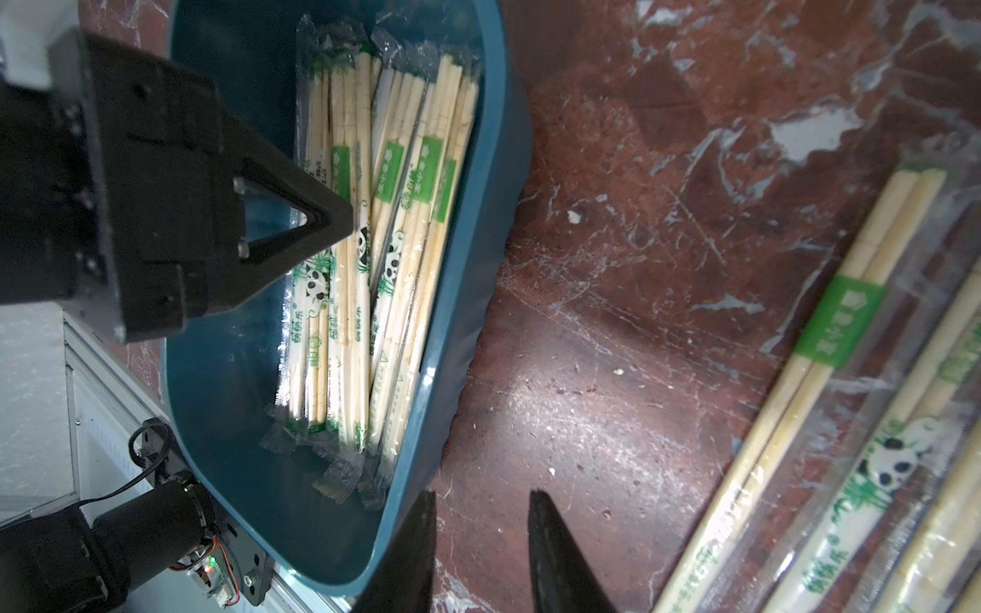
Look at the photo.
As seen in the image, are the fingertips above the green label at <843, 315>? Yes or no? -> No.
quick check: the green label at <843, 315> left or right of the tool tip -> Right, that's it.
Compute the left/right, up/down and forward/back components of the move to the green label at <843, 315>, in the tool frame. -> You'd move 11.5 centimeters right, 3.7 centimeters up and 3.5 centimeters forward.
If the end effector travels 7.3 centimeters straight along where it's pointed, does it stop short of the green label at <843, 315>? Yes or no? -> No.
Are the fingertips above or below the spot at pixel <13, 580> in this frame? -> In the frame, the fingertips are above the spot at pixel <13, 580>.
